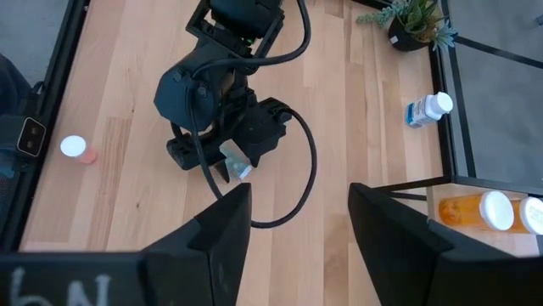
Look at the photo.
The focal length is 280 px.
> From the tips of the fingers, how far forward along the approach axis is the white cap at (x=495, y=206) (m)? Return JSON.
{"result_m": 0.183}
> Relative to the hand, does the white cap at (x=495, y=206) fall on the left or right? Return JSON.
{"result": "right"}
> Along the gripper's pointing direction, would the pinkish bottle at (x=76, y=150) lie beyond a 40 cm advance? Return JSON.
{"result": false}
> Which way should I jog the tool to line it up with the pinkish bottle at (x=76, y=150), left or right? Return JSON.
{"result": "left"}
